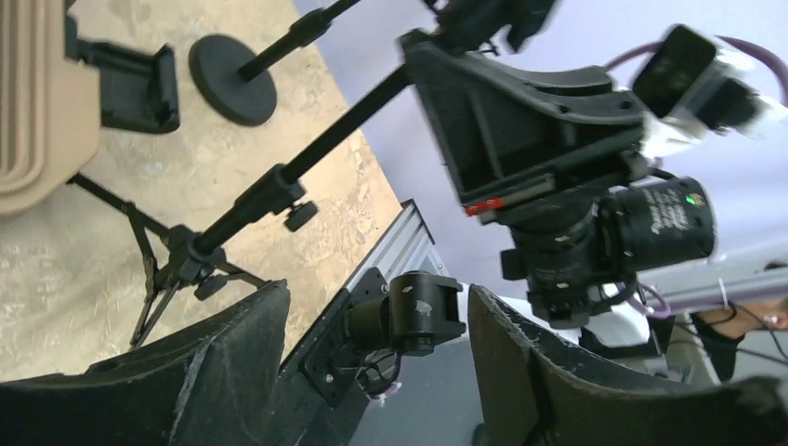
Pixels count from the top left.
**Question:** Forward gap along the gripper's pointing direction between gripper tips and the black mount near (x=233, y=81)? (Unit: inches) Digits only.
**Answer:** 13.5

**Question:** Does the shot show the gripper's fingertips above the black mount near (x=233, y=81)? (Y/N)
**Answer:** N

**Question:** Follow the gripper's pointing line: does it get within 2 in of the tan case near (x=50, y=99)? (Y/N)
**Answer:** N

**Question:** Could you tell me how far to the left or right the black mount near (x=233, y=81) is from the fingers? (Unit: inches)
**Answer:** left by 7.1

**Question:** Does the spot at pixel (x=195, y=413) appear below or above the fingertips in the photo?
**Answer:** below

